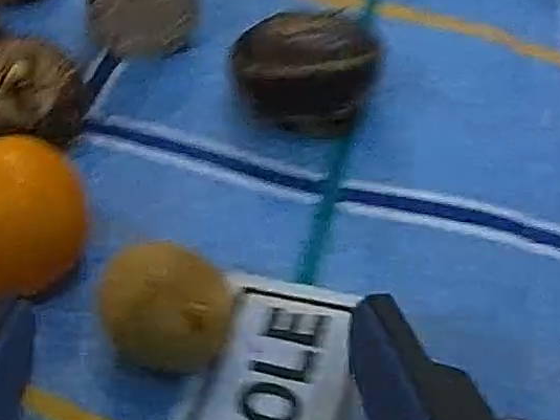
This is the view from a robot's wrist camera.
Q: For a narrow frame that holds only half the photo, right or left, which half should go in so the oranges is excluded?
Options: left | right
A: right
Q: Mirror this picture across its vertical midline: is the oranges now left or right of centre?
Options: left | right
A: right
